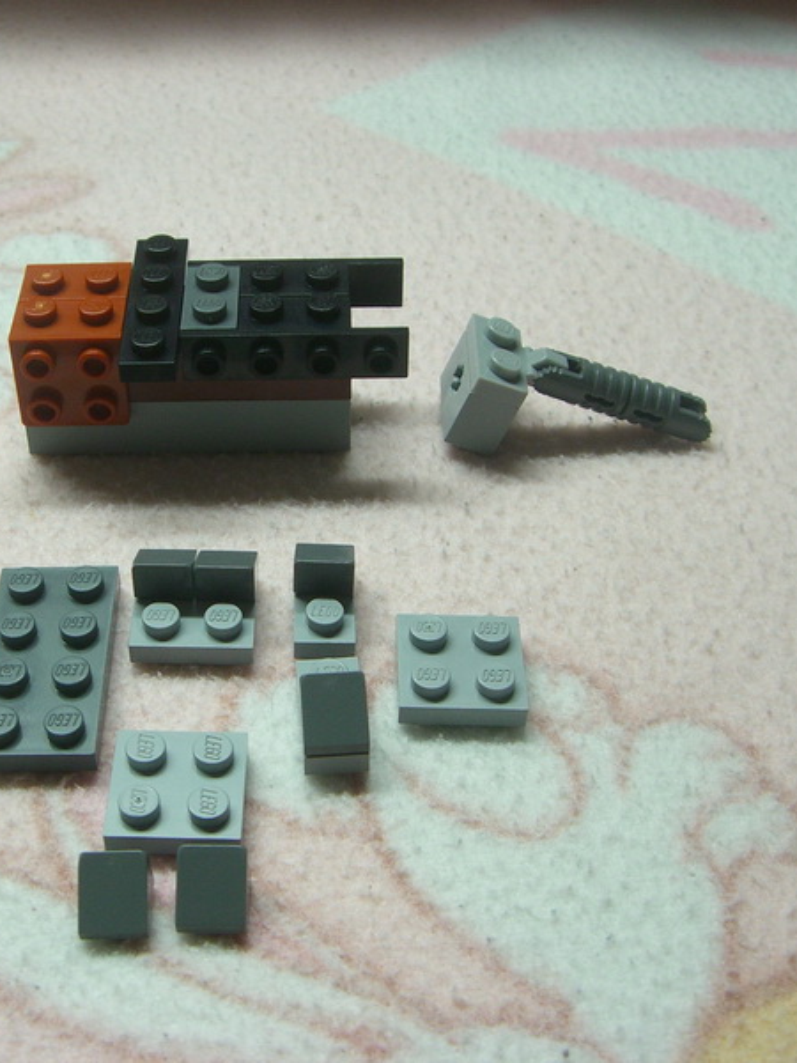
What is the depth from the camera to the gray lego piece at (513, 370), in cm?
23.6
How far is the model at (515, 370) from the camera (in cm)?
23.6
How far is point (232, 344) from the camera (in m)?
0.22
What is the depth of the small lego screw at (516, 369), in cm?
23.6
